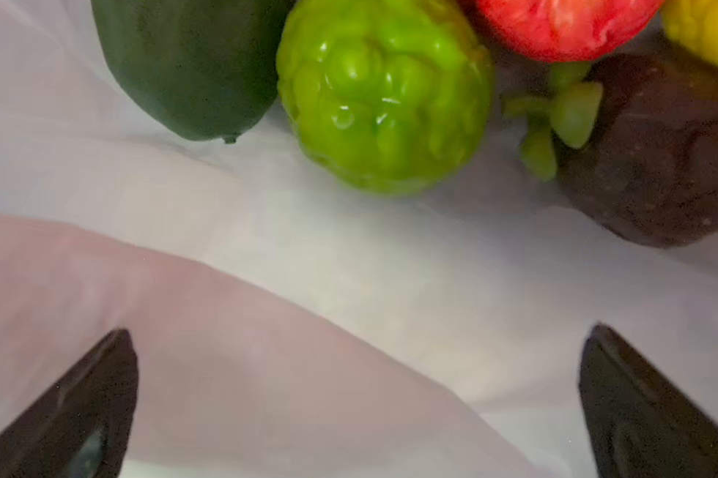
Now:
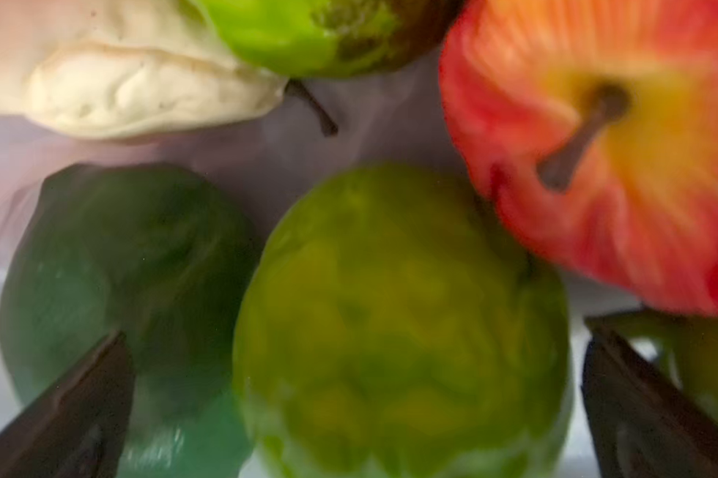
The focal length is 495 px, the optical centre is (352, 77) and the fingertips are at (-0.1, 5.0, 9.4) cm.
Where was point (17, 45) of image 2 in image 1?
out of view
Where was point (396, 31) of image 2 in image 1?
out of view
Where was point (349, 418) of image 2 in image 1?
[367, 63]
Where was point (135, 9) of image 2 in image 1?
out of view
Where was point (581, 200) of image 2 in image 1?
out of view
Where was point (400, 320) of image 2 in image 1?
[418, 12]
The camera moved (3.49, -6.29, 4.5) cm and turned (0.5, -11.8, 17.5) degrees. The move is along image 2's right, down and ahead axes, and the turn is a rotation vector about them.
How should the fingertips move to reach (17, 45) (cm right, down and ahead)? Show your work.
Same point in image 1: out of view, so can't triangulate
Depth by eye: about 11.2 cm
Right of the camera = (x - centre x) * depth / focal length = (17 - 352) * 11.2 / 495 = -7.6 cm
Down from the camera = (y - centre y) * depth / focal length = (45 - 77) * 11.2 / 495 = -0.7 cm
From the fingertips = (right, down, depth) - fingertips = (-7.6, -0.7, 11.2) - (-0.1, 5.0, 9.4) = (-7.5, -5.7, 1.8) cm
Between the fingers? no
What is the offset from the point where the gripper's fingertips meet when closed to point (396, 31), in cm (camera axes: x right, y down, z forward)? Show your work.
Same point in image 1: out of view, so can't triangulate
Depth by eye: about 9.8 cm
Right of the camera = (x - centre x) * depth / focal length = (396 - 352) * 9.8 / 495 = 0.9 cm
Down from the camera = (y - centre y) * depth / focal length = (31 - 77) * 9.8 / 495 = -0.9 cm
From the fingertips = (right, down, depth) - fingertips = (0.9, -0.9, 9.8) - (-0.1, 5.0, 9.4) = (1.0, -5.9, 0.4) cm
Between the fingers? no
